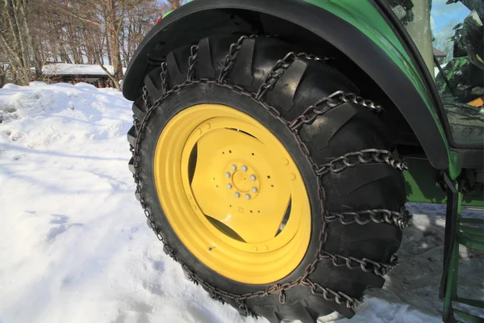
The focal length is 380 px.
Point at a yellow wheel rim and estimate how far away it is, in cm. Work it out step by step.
Location: (231, 193)
Opposite edges: (180, 112), (285, 275)
Span in the image = sqrt((285 - 180)**2 + (275 - 112)**2) = 194 px
Physical span ~ 97.0 cm
Distance from the camera = focal length * physical span / span in the image = 380 * 97.0 / 194 = 190.0 cm
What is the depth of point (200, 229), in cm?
200.9
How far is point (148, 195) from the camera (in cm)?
199.6
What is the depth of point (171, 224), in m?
1.977
